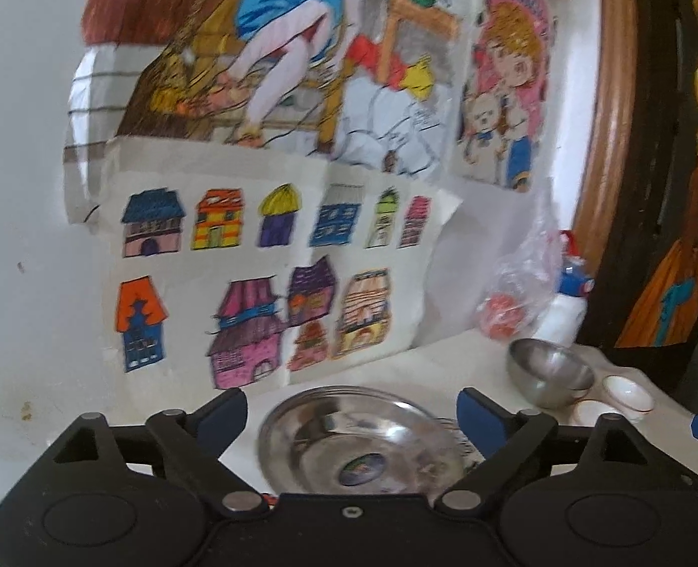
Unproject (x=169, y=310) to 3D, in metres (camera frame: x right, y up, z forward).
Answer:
(-0.141, -0.020, 0.271)

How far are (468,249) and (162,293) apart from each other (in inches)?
15.98

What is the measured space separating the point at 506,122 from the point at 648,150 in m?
0.476

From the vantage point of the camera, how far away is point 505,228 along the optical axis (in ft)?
1.859

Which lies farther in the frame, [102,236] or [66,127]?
[102,236]

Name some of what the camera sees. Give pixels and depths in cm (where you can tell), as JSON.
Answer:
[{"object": "shiny steel plate", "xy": [359, 446], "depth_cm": 29.5}, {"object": "steel bowl", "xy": [549, 371]}]

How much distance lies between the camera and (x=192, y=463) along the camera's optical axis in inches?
2.70

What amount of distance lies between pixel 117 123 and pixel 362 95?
211mm

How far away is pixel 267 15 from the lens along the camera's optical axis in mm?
226

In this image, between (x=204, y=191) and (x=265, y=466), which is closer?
(x=265, y=466)

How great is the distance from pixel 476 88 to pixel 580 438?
0.446 metres

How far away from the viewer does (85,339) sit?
0.230m

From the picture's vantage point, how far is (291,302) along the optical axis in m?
0.345

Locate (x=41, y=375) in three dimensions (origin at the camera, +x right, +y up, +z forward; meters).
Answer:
(-0.238, -0.067, 0.210)

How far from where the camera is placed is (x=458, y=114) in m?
0.401

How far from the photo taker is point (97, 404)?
248mm

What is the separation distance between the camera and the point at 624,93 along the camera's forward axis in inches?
18.65

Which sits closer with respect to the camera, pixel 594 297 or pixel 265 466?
pixel 265 466
